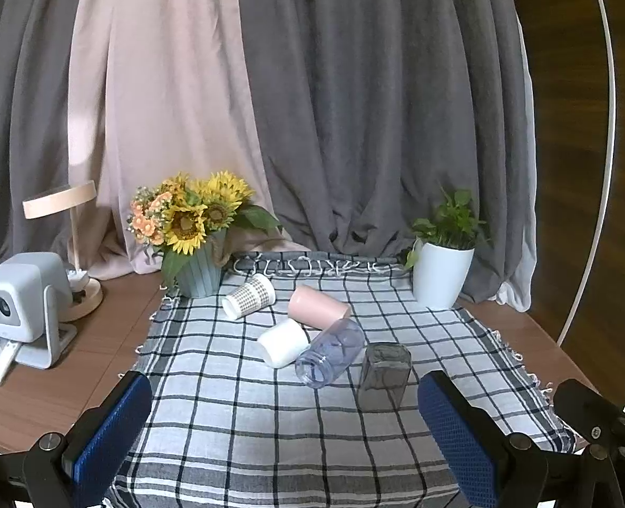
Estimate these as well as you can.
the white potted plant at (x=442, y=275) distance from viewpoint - 67.6 centimetres.
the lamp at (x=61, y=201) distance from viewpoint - 48.9 centimetres.
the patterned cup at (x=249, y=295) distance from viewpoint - 63.4 centimetres.
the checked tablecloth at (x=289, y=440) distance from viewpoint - 37.2 centimetres.
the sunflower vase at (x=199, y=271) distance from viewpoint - 67.3 centimetres.
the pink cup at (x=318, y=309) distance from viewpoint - 59.7 centimetres.
